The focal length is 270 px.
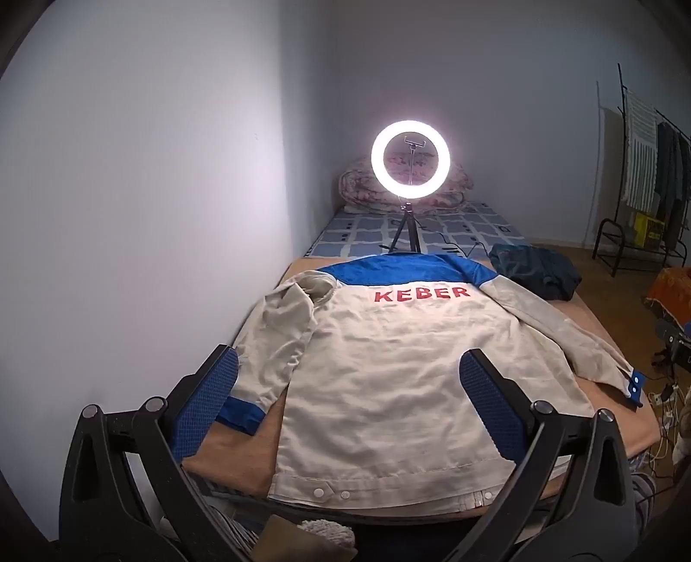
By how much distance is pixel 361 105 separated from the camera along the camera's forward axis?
1467 millimetres

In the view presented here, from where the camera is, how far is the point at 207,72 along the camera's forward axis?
37.1cm

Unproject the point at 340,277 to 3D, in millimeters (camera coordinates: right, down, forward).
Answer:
(-5, -1, 800)

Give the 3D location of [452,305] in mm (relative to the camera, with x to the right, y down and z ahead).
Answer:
(271, 70, 620)

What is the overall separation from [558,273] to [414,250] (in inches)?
19.52

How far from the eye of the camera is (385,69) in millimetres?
1324

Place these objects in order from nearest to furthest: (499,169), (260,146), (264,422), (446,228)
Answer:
(264,422) → (260,146) → (446,228) → (499,169)

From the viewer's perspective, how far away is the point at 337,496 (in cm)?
28.4

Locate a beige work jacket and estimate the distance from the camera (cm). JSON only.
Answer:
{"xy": [380, 367], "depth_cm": 49.1}

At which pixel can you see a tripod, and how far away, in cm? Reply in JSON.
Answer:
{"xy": [410, 162], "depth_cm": 82.5}

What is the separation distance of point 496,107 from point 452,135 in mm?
414

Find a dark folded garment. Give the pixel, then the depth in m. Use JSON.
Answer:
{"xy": [535, 270], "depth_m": 0.616}

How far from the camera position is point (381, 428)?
1.244 feet

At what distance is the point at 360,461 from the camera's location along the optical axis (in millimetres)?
331

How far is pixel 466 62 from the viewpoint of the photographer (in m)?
1.199

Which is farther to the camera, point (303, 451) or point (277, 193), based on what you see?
point (277, 193)

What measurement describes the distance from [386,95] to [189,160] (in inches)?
58.95

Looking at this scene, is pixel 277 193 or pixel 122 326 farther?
pixel 277 193

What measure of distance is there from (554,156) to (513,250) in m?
1.504

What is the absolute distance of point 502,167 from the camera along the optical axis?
1.541 meters

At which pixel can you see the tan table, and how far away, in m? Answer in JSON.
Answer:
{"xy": [242, 458], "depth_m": 0.341}
